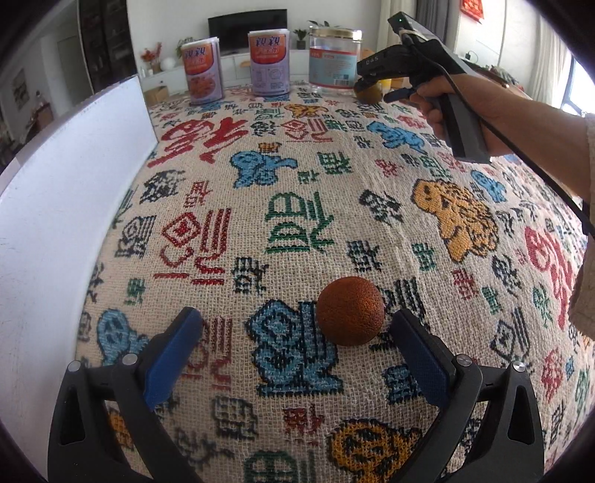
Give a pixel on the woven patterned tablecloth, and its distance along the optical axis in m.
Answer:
(298, 178), 0.180 m

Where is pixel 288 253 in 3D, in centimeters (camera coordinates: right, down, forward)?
(-0.4, 0.5, 13.6)

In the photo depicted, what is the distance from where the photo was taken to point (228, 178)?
0.182 metres

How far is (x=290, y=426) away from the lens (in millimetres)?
80

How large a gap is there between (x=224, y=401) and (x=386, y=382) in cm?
7.8

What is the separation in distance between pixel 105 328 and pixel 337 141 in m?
0.256

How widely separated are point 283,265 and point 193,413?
3.77 inches

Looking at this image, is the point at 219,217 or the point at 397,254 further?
the point at 219,217

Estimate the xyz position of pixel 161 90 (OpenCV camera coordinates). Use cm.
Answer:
(-147.3, -171.6, 177.8)

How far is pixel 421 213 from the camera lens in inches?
6.18

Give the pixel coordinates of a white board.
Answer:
(71, 193)

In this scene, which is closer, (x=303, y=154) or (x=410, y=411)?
(x=410, y=411)

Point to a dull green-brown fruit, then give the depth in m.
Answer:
(369, 92), 0.288 m

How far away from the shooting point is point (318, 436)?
0.252 ft

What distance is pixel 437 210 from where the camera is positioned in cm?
15.9

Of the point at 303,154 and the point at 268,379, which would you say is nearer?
the point at 268,379

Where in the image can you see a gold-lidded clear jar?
(334, 61)

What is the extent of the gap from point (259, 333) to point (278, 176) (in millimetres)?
124

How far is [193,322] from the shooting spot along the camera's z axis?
10.0 cm

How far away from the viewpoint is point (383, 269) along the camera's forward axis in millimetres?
129

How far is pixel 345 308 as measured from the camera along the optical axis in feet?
0.302
